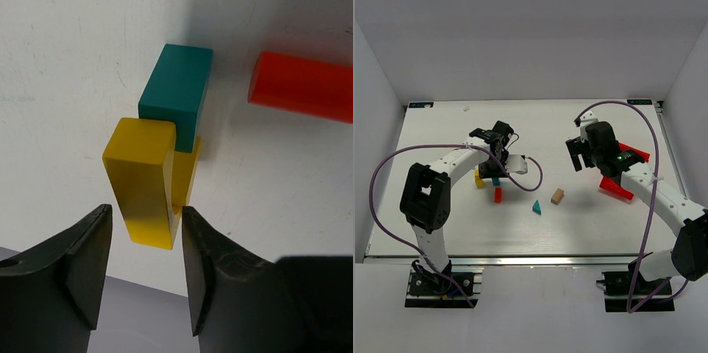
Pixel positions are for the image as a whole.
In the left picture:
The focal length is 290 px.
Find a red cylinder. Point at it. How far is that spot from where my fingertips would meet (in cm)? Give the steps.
Where the fingertips would meet: pixel (145, 211), depth ≈ 14.9 cm
Red cylinder: pixel (312, 86), depth ≈ 12.7 cm
Ahead = object depth − fingertip depth = 12.7 − 14.9 = -2.2 cm
Right of the fingertips ≈ 7.5 cm
Down from the fingertips ≈ -5.8 cm
Straight-line distance = √(ahead² + right² + down²) = √((-2.2)² + 7.5² + (-5.8)²) = 9.7 cm
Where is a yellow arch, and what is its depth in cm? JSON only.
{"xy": [143, 180], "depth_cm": 11.8}
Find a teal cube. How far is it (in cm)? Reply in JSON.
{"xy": [176, 95], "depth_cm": 12.3}
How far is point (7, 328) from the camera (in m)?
0.058
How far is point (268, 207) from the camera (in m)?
0.236
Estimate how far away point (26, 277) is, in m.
0.060
